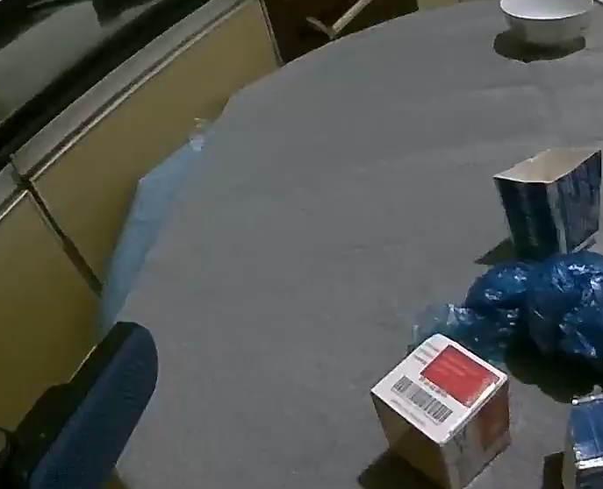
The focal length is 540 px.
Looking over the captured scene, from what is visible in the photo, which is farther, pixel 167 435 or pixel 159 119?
pixel 159 119

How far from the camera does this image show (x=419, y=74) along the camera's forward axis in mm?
595

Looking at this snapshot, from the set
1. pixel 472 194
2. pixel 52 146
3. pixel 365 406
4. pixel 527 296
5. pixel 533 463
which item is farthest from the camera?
pixel 52 146

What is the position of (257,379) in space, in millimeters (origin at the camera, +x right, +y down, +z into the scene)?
(-32, 94, 365)

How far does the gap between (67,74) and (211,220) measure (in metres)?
0.202

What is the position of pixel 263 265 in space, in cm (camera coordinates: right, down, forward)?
(-3.1, 1.8, 44.2)

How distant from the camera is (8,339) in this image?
1.502 feet

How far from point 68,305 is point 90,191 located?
0.119 m

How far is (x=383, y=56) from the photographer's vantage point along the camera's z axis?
2.155 ft

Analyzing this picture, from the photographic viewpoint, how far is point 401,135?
1.707ft

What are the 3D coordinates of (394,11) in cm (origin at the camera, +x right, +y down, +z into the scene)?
(18.5, -47.9, 102.4)

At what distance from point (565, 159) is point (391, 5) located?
80.6 cm

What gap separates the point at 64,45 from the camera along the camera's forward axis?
54.5cm

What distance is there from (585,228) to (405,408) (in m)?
0.207

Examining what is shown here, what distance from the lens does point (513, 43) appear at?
595 millimetres

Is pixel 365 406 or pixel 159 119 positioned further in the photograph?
pixel 159 119

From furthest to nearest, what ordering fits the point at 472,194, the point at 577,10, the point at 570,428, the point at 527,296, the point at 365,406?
1. the point at 577,10
2. the point at 472,194
3. the point at 365,406
4. the point at 527,296
5. the point at 570,428

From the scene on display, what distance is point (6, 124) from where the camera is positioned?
0.423 m

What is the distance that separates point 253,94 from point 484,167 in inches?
13.35

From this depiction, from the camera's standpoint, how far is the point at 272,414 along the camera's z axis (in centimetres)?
34.2

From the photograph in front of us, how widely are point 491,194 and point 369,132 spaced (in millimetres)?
162

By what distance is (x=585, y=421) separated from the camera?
224mm

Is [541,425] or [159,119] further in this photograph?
[159,119]
